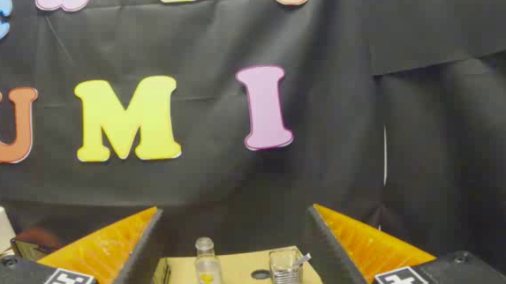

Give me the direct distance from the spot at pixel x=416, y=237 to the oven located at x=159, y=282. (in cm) 81.4
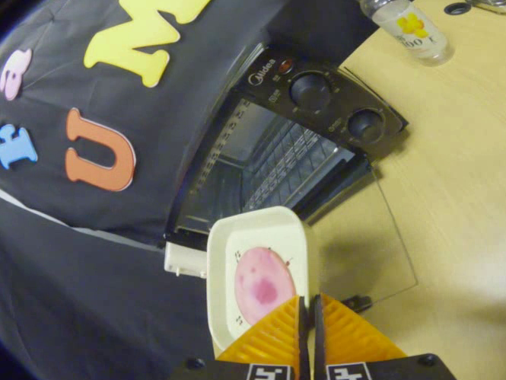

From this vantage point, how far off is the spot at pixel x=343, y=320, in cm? 9.7
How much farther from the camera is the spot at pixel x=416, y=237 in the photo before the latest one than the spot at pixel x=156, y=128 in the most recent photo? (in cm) 16.9
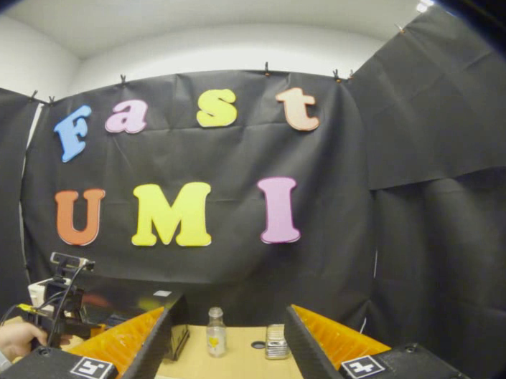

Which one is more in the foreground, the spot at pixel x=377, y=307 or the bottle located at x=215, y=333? bottle located at x=215, y=333
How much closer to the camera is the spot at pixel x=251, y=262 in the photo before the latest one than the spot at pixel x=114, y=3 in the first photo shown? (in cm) 58.7
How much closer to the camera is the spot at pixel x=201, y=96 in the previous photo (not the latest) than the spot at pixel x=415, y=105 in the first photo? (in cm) 22.4
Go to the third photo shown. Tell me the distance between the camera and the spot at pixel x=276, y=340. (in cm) 54.1
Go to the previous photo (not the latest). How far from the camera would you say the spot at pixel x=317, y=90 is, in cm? 18.8
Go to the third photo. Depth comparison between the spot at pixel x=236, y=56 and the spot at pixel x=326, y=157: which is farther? spot at pixel x=236, y=56
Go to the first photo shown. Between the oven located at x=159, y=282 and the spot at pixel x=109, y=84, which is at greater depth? spot at pixel x=109, y=84
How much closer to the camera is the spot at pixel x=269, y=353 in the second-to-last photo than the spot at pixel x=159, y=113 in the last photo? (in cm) 91.9
